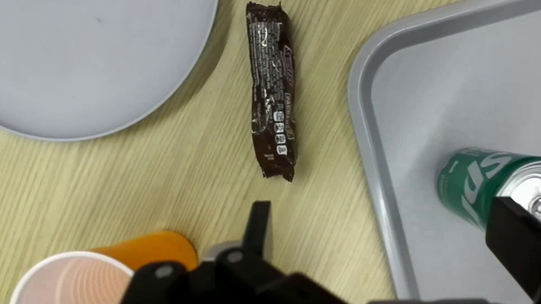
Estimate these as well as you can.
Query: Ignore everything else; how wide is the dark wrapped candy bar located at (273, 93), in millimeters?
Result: 32 mm.
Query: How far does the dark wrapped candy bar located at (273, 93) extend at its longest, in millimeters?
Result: 128 mm.
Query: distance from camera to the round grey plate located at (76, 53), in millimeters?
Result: 333 mm.
